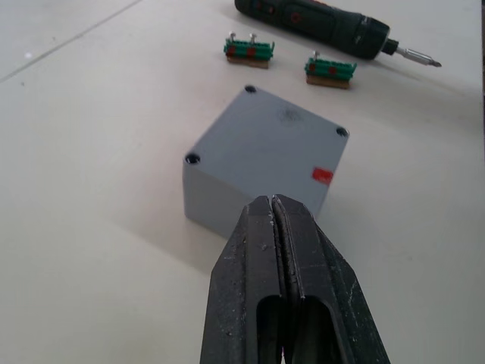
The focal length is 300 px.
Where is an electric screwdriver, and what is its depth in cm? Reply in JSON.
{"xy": [318, 27], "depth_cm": 31.2}
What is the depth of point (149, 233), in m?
0.18
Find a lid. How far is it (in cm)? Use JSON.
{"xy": [283, 137], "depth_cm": 16.9}
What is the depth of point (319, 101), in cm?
28.0
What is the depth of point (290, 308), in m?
0.06
